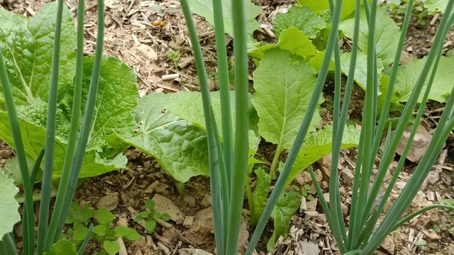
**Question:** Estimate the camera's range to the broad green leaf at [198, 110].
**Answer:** Approximately 30.1 inches.

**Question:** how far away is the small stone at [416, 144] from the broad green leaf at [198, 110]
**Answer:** Estimated: 10.4 inches.

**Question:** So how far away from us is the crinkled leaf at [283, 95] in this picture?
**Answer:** 32.4 inches from the camera.

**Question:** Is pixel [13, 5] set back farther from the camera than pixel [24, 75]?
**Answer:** Yes

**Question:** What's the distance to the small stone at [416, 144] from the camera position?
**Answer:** Estimated at 34.4 inches.

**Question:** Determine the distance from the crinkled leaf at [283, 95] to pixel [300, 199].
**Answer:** Around 4.3 inches.

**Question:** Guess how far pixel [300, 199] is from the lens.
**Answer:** Around 31.6 inches.

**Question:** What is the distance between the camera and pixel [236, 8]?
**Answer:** 19.3 inches or so.

